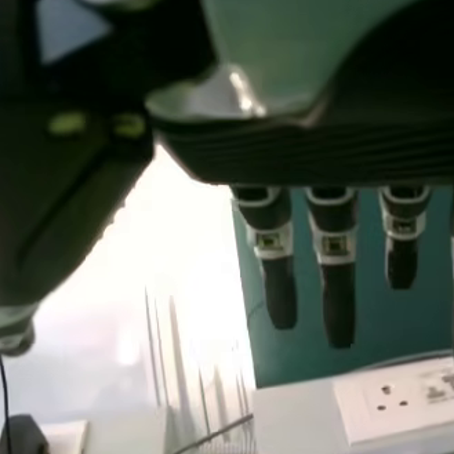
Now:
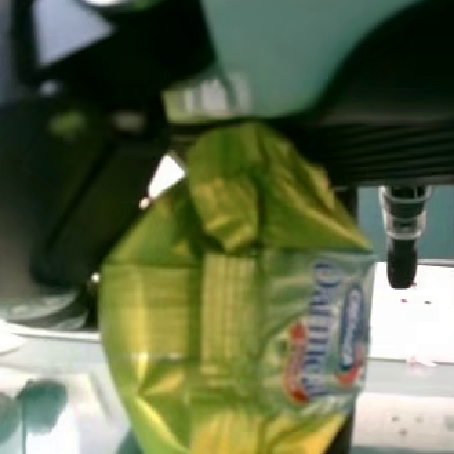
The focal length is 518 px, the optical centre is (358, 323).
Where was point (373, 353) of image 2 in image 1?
out of view
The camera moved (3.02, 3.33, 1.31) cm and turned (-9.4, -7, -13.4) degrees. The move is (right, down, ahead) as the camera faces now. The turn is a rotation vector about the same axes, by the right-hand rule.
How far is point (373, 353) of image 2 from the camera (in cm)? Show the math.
Match in image 1: out of view, so can't triangulate
Depth ≈ 47.1 cm
